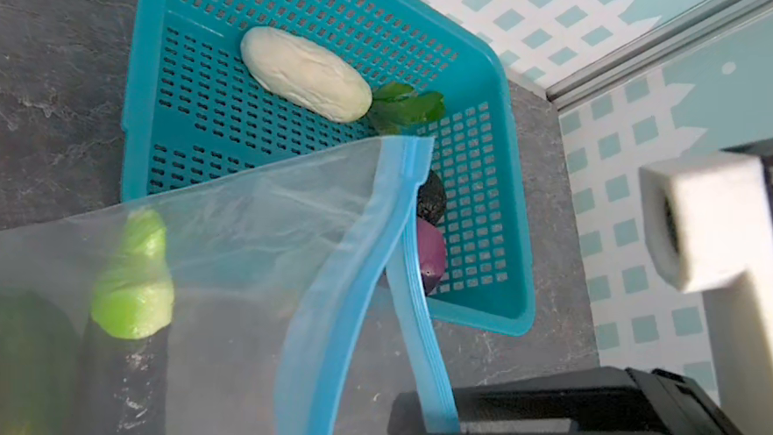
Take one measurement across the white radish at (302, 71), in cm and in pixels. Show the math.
True span ≈ 12.6 cm
Edges: (241, 43), (370, 104)
Apparent span = √((370 - 241)² + (104 - 43)²) = 143 px
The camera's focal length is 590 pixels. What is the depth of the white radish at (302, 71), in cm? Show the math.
Distance = focal length × true span / apparent span = 590 × 12.6 / 143 = 52.0 cm
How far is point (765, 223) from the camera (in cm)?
14.0
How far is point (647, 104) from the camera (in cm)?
79.0
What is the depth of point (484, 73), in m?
0.564
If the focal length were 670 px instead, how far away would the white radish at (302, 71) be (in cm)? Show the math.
Distance = focal length × true span / apparent span = 670 × 12.6 / 143 = 59.0 cm
